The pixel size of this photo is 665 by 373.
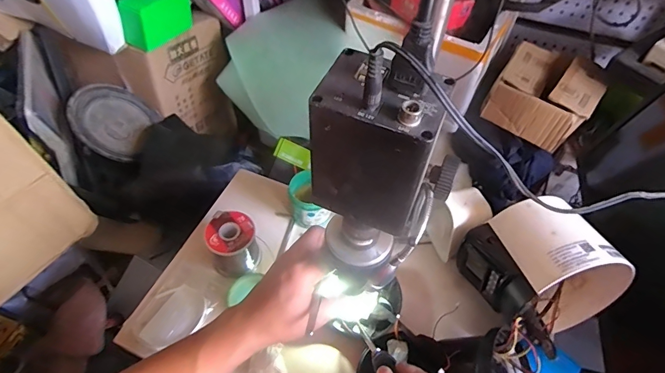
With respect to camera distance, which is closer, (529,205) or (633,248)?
(529,205)

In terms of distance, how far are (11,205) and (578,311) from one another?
34.14 inches

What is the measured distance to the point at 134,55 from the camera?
3.043ft

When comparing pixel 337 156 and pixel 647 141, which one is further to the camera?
pixel 647 141

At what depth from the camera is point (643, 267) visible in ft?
3.372

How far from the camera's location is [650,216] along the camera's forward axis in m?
1.040

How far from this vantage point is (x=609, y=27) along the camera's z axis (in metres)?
1.142

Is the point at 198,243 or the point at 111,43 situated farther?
the point at 111,43

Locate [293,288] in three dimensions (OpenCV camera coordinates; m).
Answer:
(-0.038, 0.099, 0.386)

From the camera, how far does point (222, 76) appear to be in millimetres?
1011

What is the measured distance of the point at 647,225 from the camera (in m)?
1.041

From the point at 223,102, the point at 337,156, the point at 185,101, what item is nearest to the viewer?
the point at 337,156

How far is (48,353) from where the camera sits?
71.1cm

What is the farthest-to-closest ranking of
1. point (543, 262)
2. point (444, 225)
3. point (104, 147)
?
point (104, 147)
point (444, 225)
point (543, 262)

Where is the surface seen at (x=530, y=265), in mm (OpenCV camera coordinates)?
(207, 83, 416)

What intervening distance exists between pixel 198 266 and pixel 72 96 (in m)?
0.579

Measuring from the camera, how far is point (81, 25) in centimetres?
84.5

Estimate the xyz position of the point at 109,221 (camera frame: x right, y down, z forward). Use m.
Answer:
(-0.496, 0.079, 0.886)

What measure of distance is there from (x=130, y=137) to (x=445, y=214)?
0.763m

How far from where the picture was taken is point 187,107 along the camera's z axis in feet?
3.475

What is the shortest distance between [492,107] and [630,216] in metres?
0.538

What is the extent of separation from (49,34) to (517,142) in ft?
3.800

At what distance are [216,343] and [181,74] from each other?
0.787 m
